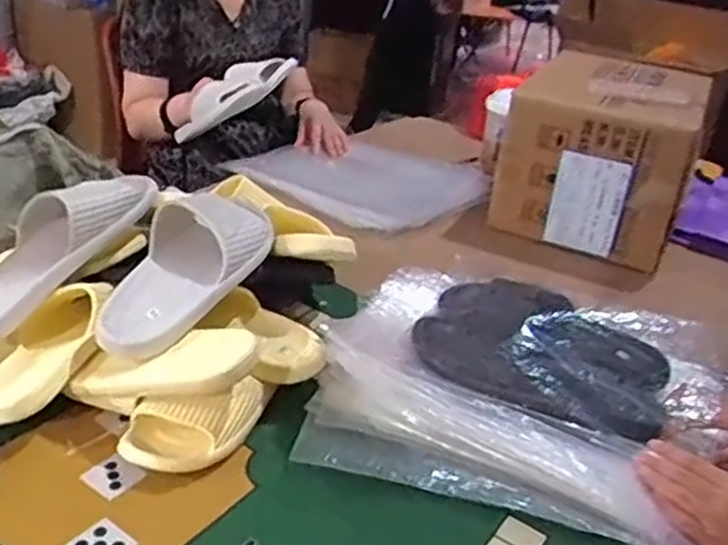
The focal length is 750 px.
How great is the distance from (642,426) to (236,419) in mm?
408

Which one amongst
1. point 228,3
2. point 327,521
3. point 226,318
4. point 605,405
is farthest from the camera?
point 228,3

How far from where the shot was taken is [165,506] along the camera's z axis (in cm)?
68.7

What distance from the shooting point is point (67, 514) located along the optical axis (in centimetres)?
66.7

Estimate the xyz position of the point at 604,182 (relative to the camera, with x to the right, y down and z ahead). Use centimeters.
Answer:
(37.5, -14.0, 115.4)

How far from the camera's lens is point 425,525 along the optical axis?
2.231 ft

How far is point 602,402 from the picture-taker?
0.76 meters

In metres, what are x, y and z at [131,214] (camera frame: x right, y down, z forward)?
(-0.264, -0.066, 0.858)

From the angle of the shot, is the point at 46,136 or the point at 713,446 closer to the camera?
the point at 713,446

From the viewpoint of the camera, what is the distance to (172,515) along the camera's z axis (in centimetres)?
67.6

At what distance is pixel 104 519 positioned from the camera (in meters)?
0.66

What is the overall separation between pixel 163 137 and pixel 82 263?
0.80 metres

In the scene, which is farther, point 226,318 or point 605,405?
point 226,318

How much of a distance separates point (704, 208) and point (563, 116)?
390 mm

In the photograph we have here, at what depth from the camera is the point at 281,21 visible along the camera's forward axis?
5.388ft

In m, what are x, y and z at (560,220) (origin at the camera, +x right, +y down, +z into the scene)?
(0.322, -0.085, 1.217)

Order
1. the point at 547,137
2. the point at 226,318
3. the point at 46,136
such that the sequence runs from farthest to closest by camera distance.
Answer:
the point at 46,136 → the point at 547,137 → the point at 226,318

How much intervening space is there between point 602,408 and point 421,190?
76.0cm

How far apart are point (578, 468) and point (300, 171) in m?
0.83

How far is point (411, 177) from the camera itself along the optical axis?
1440 millimetres

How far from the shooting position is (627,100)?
3.796ft

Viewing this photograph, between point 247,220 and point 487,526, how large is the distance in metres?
0.42

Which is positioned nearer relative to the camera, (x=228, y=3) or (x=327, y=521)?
(x=327, y=521)
